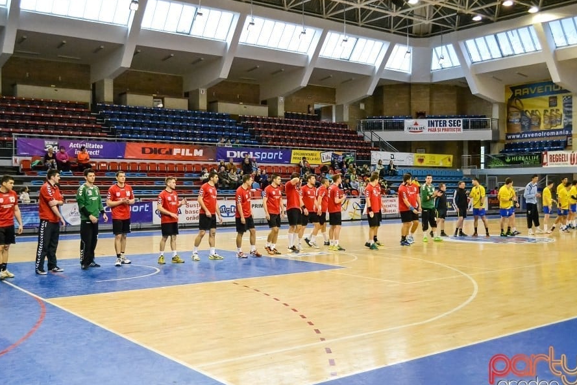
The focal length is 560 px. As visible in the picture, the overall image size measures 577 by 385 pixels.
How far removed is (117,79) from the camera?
34660 mm

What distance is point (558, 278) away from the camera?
32.4 feet

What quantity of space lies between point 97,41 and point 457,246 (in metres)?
21.8

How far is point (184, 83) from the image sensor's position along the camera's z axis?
37.0 m

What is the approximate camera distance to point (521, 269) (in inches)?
437

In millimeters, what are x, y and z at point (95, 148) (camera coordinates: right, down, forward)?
(-9269, -2114, 26698)

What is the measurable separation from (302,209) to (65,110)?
1943 cm

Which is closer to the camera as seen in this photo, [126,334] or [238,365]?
[238,365]

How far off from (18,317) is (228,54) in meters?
27.3

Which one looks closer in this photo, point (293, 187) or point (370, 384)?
point (370, 384)

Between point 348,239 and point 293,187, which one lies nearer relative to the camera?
point 293,187

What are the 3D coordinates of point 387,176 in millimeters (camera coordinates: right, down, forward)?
(6404, -1003, 36022)

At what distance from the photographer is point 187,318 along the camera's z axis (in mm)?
6988

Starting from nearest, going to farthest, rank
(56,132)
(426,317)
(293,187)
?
(426,317)
(293,187)
(56,132)

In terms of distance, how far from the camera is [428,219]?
17.8 metres

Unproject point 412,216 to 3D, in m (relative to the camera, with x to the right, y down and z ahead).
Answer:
(3.62, 0.70, 16.28)

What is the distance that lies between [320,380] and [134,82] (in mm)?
33544

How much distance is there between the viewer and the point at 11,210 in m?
10.1

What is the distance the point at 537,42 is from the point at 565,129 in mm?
6833

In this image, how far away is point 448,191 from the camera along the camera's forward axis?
3566 cm

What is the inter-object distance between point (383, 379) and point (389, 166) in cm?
3250

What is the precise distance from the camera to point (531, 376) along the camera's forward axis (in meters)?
4.78

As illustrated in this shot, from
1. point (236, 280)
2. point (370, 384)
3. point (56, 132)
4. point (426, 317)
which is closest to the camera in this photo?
point (370, 384)
